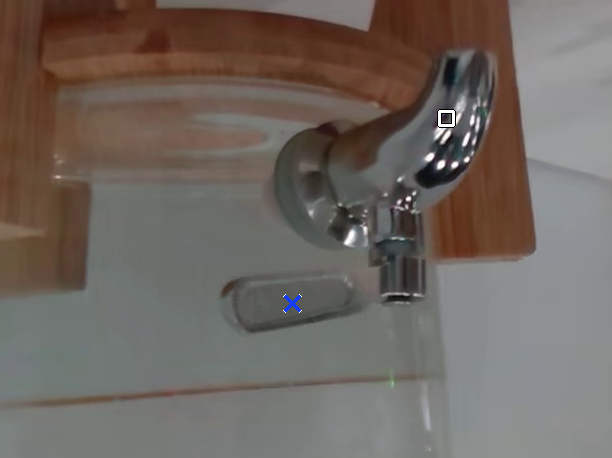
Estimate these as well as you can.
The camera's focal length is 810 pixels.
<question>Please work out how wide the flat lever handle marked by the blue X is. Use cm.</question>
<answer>Around 1.0 cm, I'd say.</answer>
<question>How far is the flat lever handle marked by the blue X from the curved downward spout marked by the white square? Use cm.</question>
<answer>It's about 5.3 cm.</answer>
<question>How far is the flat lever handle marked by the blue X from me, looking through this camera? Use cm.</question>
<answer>Maybe 16.1 cm.</answer>
